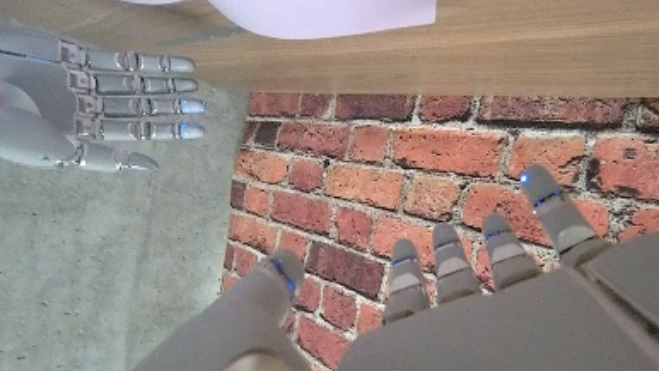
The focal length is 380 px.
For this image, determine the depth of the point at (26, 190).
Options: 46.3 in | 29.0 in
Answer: 29.0 in
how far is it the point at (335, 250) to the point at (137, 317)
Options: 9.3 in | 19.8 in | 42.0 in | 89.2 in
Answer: 19.8 in
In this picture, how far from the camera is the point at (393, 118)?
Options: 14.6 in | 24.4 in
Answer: 24.4 in
